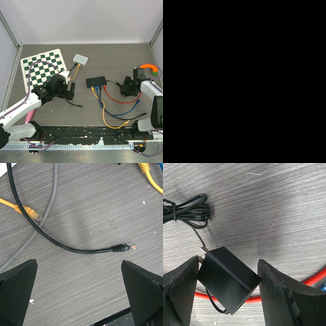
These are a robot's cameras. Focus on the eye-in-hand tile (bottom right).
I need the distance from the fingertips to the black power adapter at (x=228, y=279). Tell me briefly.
Around 3.5 cm to the black power adapter at (x=228, y=279).
